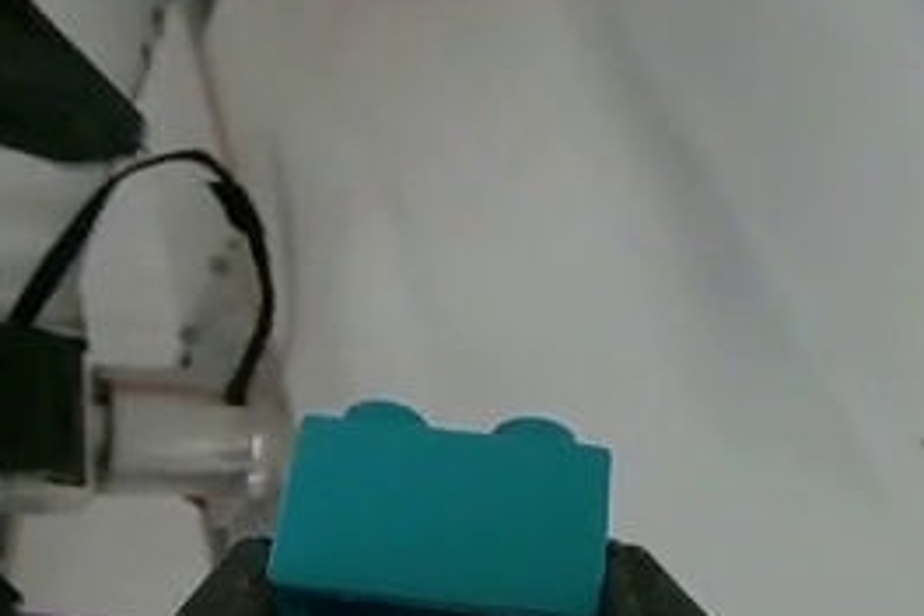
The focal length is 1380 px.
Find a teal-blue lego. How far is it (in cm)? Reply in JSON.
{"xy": [439, 558], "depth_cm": 13.3}
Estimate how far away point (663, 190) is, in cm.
42.6
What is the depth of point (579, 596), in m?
0.131
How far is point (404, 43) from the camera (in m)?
0.588
